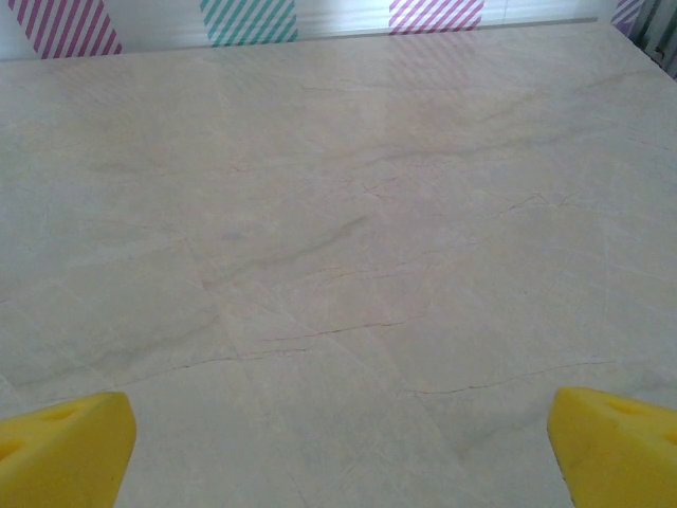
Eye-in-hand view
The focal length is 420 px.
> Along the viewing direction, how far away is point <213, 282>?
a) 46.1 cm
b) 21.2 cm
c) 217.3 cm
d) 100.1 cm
b
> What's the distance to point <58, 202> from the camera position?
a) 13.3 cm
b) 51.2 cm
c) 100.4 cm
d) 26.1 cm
d
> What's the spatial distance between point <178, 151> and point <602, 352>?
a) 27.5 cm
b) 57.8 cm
a
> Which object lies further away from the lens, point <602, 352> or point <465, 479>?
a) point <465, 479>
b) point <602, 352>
b
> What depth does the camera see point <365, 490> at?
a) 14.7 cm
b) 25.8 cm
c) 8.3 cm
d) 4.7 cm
a
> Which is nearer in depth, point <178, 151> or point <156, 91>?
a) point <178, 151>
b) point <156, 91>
a
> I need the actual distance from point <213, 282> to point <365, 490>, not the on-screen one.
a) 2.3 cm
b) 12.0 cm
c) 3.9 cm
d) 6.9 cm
b
